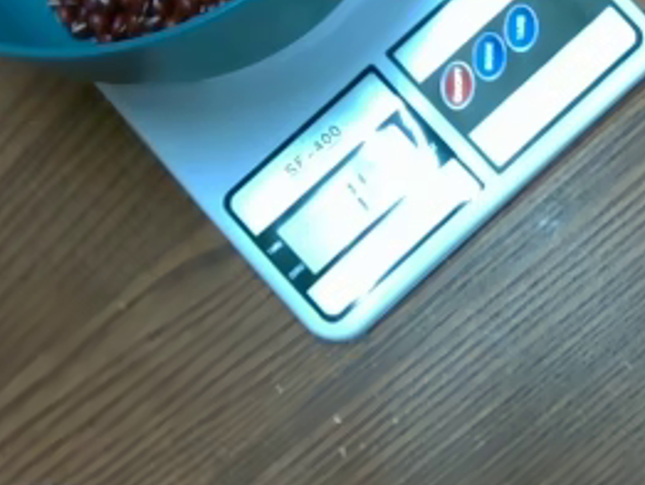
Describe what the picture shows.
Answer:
A white digital kitchen scale sits on a brown wood-grain surface, with a blue bowl of small dark red beans or similar pieces at the top left.
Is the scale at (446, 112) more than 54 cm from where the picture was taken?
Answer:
no
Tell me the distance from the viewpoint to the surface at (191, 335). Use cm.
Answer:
29.2 cm
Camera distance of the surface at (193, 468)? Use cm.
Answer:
28.3 cm
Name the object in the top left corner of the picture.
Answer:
A blue bowl
